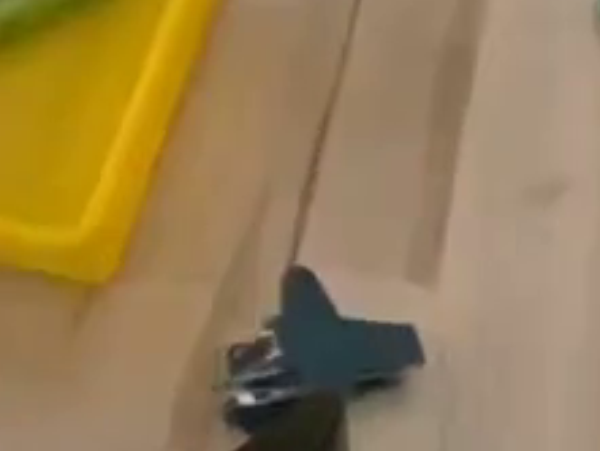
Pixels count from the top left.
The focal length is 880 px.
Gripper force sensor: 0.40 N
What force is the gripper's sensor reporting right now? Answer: 0.40 N
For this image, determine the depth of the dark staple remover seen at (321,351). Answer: 9.8 in
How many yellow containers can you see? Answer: Just one
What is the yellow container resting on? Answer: The yellow container is on a light wooden surface.
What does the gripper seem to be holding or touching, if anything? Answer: Seemingly a dark object with shiny metal parts
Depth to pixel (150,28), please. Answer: 12.7 in
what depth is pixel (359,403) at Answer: 10.2 in
